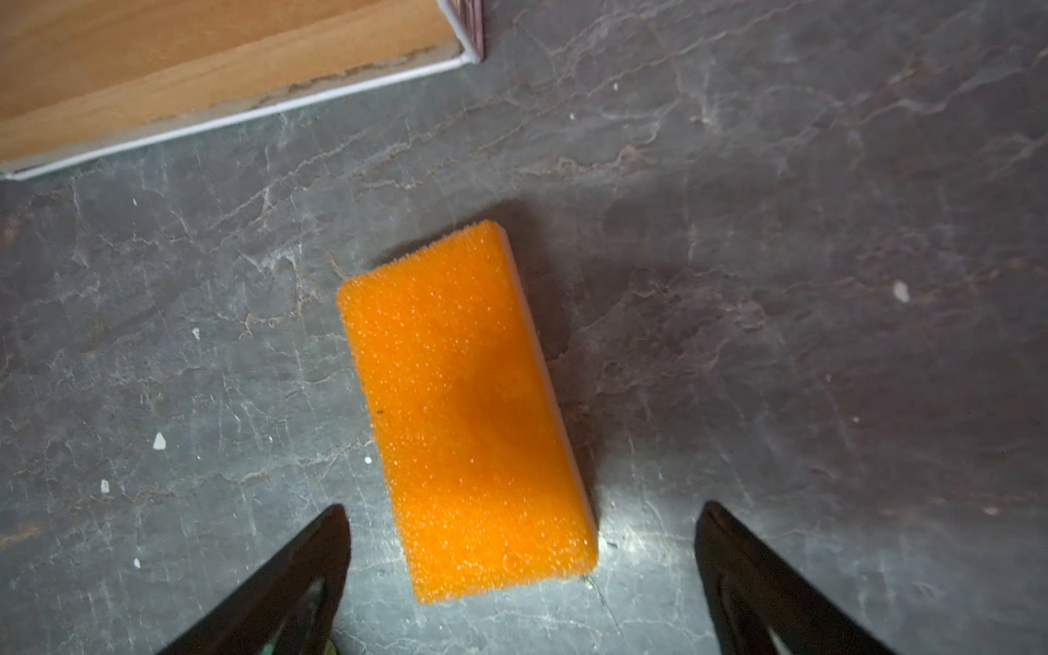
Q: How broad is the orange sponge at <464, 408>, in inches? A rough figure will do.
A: 3in.
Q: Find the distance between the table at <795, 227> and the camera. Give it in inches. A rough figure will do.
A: 5in.
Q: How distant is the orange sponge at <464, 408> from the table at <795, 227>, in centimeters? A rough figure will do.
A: 13cm.
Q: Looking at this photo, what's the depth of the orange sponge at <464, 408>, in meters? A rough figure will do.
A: 0.13m.
